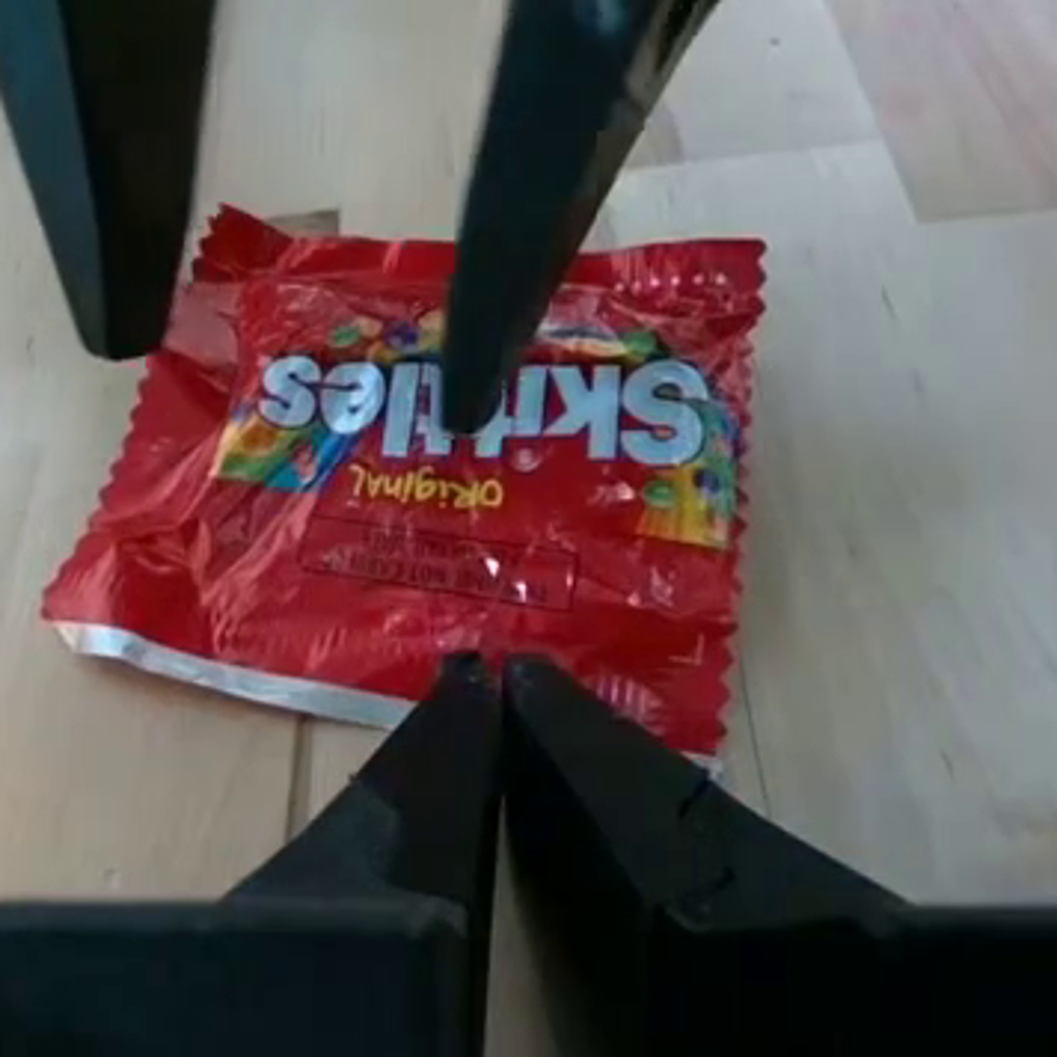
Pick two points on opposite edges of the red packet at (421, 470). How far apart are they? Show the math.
Actual size: about 7.6 cm
Edges: (127, 445), (742, 499)
Size in pixels = sqrt((742 - 127)^2 + (499 - 445)^2) = 617 px
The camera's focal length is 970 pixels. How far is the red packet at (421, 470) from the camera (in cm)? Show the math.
Distance = focal length * actual size / size in pixels = 970 * 7.6 / 617 = 11.9 cm
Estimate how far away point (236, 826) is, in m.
0.100
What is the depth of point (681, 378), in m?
0.114
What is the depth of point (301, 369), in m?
0.125
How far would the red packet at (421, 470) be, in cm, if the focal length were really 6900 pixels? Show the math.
Distance = focal length * actual size / size in pixels = 6900 * 7.6 / 617 = 85.0 cm
